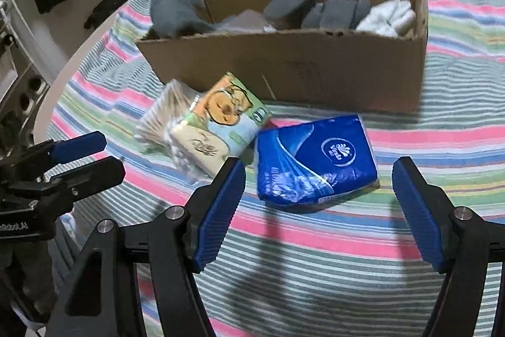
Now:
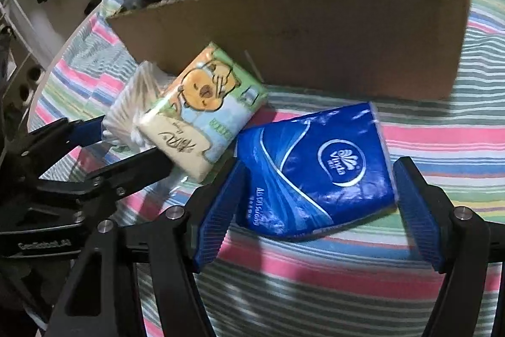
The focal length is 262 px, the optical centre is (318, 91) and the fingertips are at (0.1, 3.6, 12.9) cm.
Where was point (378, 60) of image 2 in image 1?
[363, 83]
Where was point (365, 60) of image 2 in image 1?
[353, 83]
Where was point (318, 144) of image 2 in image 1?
[320, 140]
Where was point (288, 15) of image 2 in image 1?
[298, 52]
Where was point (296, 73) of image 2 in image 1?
[302, 92]
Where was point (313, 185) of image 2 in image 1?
[319, 166]
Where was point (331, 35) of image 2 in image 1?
[329, 66]
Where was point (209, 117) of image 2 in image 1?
[229, 129]
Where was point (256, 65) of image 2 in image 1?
[270, 86]
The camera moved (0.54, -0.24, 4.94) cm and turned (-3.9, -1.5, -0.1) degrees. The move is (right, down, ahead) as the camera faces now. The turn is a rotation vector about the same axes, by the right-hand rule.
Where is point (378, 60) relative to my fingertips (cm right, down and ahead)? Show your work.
In image 1: (363, 83)
Lens distortion: small
Without the rotation = (363, 83) rotated by (3.9, 1.5, 0.1) degrees = (370, 65)
Shift in x = 370 − 378 = -8 px, too small to triangulate
Estimated depth ≈ 11.9 cm
Right of the camera = (x − centre x) × depth / focal length = (378 − 318) × 11.9 / 262 = 2.7 cm
Down from the camera = (y − centre y) × depth / focal length = (60 − 91) × 11.9 / 262 = -1.4 cm
From the fingertips = (right, down, depth) − fingertips = (2.7, -1.4, 11.9) − (0.1, 3.6, 12.9) = (2.6, -5.0, -1.0) cm
Between the fingers? no
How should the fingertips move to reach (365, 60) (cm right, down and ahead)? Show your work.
In image 1: (353, 83)
Lens distortion: small
Without the rotation = (353, 83) rotated by (3.9, 1.5, 0.1) degrees = (360, 65)
Shift in x = 360 − 365 = -5 px, too small to triangulate
Estimated depth ≈ 12.2 cm
Right of the camera = (x − centre x) × depth / focal length = (365 − 318) × 12.2 / 262 = 2.2 cm
Down from the camera = (y − centre y) × depth / focal length = (60 − 91) × 12.2 / 262 = -1.4 cm
From the fingertips = (right, down, depth) − fingertips = (2.2, -1.4, 12.2) − (0.1, 3.6, 12.9) = (2.1, -5.0, -0.7) cm
Between the fingers? no
